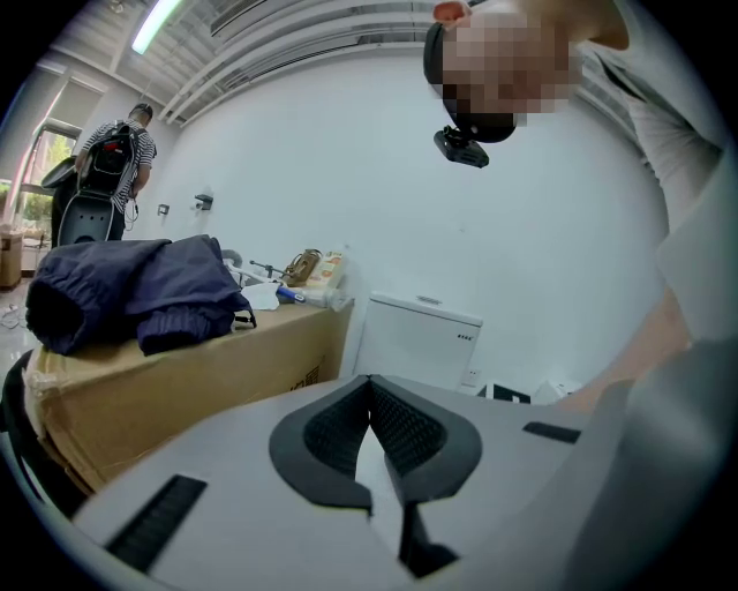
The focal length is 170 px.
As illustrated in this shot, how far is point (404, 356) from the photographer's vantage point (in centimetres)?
51.1

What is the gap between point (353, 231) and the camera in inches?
29.54

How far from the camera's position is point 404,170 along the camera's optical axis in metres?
0.689

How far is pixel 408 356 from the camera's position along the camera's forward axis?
50.8cm

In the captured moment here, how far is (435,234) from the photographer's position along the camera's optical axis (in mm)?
679

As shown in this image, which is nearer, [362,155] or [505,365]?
[505,365]

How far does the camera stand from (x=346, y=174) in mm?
745

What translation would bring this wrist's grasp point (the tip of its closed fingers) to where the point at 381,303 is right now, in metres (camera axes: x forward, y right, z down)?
(0.408, 0.028, -0.026)

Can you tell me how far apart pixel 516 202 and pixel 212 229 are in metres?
1.840

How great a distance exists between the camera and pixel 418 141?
0.665 m

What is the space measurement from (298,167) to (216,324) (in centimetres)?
99.8

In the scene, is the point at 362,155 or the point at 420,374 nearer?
the point at 420,374

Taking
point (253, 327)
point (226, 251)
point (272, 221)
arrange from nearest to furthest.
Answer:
point (253, 327) → point (226, 251) → point (272, 221)

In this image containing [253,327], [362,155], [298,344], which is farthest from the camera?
[362,155]

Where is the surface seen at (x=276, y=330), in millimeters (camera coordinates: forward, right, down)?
(277, -161, 64)

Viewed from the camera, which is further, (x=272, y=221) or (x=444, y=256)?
(x=272, y=221)

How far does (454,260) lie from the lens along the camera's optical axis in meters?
0.668

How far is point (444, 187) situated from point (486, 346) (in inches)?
28.19

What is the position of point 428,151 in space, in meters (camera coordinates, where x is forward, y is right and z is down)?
(0.660, 0.277, -0.666)

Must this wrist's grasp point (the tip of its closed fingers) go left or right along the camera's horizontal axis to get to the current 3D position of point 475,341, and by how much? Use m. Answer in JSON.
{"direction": "right", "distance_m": 0.311}

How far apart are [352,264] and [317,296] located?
12.25 inches

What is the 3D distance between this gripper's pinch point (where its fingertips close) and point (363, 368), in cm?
47.6

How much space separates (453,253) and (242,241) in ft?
3.766

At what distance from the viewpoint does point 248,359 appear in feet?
0.724

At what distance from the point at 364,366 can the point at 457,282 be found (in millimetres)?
489

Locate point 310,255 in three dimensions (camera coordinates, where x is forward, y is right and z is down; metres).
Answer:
(0.600, -0.210, -0.137)

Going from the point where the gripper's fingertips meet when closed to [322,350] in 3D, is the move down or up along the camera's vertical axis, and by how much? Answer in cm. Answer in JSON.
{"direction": "down", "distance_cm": 12.4}
